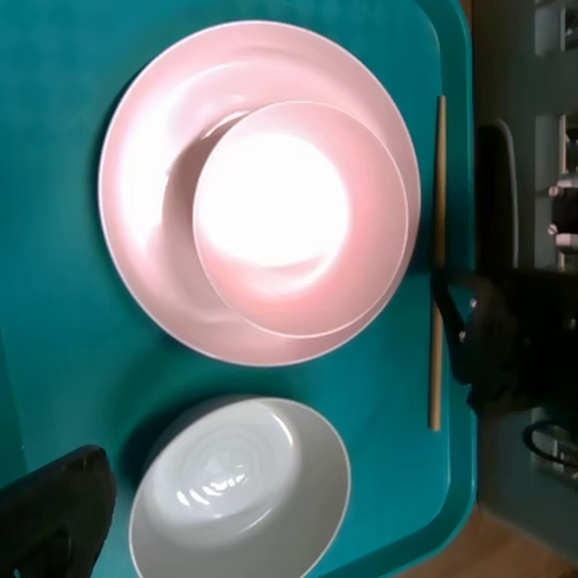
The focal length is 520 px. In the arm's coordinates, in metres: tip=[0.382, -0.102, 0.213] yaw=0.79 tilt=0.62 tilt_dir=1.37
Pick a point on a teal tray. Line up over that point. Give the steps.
Teal tray: at (21, 66)
Going straight down, the gripper lands at: (161, 310)
Offset right in the image ≈ -0.055 m
Offset up in the image ≈ 0.115 m
Image right, in the arm's axes = (cos(yaw), sin(yaw)) = (cos(0.79), sin(0.79)) = (0.704, 0.710)
Image up, in the arm's axes = (-sin(yaw), cos(yaw)) = (-0.710, 0.704)
Move = offset right × image right + offset up × image up = -0.055 × (0.704, 0.710) + 0.115 × (-0.710, 0.704) = (-0.120, 0.042) m
New position = tip + move = (0.382, -0.102) + (-0.120, 0.042) = (0.262, -0.060) m
Length of the move = √((-0.120)² + 0.042²) = 0.127 m
Lined up before the move (within 0.02 m)? 0.127 ≥ 0.02, so no
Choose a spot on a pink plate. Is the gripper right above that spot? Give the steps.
Pink plate: at (246, 65)
Going straight down, the gripper lands at: (161, 310)
Offset right in the image ≈ 0.049 m
Offset up in the image ≈ 0.129 m
Image right, in the arm's axes = (cos(yaw), sin(yaw)) = (cos(0.79), sin(0.79)) = (0.704, 0.710)
Image up, in the arm's axes = (-sin(yaw), cos(yaw)) = (-0.710, 0.704)
Move = offset right × image right + offset up × image up = 0.049 × (0.704, 0.710) + 0.129 × (-0.710, 0.704) = (-0.057, 0.126) m
New position = tip + move = (0.382, -0.102) + (-0.057, 0.126) = (0.325, 0.024) m
Length of the move = √((-0.057)² + 0.126²) = 0.138 m
Lined up (within 0.02 m)? 0.138 ≥ 0.02, so no
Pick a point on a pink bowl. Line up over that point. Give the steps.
Pink bowl: at (301, 211)
Going straight down, the gripper lands at: (161, 310)
Offset right in the image ≈ 0.083 m
Offset up in the image ≈ 0.051 m
Image right, in the arm's axes = (cos(yaw), sin(yaw)) = (cos(0.79), sin(0.79)) = (0.704, 0.710)
Image up, in the arm's axes = (-sin(yaw), cos(yaw)) = (-0.710, 0.704)
Move = offset right × image right + offset up × image up = 0.083 × (0.704, 0.710) + 0.051 × (-0.710, 0.704) = (0.022, 0.095) m
New position = tip + move = (0.382, -0.102) + (0.022, 0.095) = (0.404, -0.007) m
Length of the move = √(0.022² + 0.095²) = 0.098 m
Lined up before the move (within 0.02 m)? 0.098 ≥ 0.02, so no
